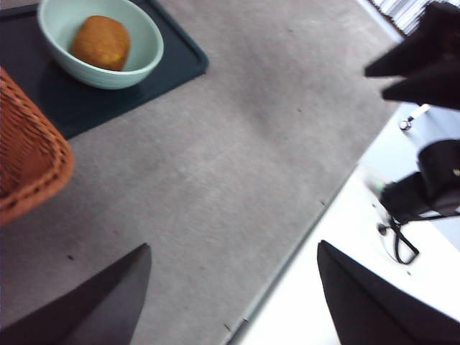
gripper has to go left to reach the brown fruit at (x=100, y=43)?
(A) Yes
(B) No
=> A
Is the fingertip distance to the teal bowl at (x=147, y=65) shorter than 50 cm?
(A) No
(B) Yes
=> B
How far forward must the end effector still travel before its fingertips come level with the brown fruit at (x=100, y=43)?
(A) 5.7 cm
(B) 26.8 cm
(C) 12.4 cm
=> B
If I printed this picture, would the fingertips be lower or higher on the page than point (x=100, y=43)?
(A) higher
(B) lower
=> B
